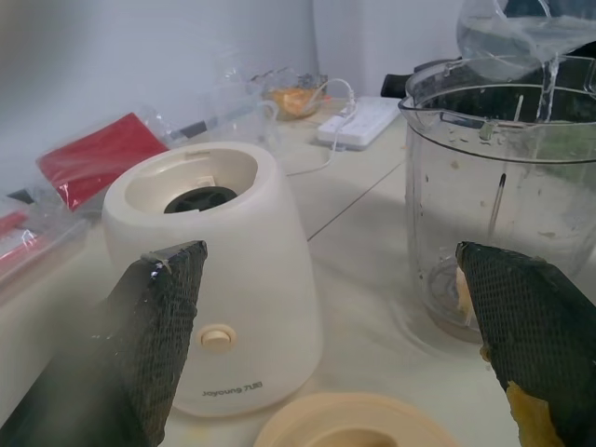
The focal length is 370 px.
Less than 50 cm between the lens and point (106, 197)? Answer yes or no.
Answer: Yes.
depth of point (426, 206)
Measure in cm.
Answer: The camera is 23.0 cm from point (426, 206).
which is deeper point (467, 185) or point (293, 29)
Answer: Point (293, 29) is further away.
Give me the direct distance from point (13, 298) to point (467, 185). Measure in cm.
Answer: I get 42.5 cm.
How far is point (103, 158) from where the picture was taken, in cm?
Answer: Approximately 46.5 cm.
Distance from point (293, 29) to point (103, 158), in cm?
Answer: The distance is about 66.0 cm.
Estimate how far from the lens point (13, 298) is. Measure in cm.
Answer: I'd estimate 36.5 cm.
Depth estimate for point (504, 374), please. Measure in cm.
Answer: Point (504, 374) sits about 7.8 cm away.
